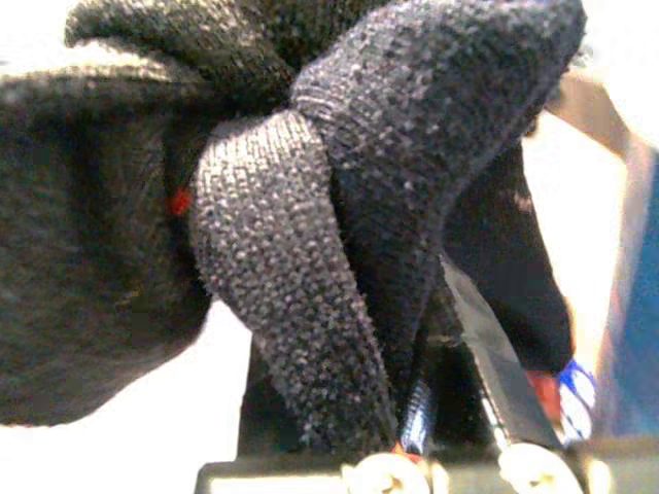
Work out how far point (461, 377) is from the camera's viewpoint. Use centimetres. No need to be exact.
6
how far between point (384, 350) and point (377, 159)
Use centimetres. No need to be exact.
3
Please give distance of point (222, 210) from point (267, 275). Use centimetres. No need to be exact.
1
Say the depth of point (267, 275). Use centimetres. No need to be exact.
5
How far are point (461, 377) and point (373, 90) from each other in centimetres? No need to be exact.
4
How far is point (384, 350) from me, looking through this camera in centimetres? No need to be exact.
6
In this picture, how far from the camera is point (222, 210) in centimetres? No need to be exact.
5
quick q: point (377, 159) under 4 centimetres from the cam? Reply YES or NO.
NO
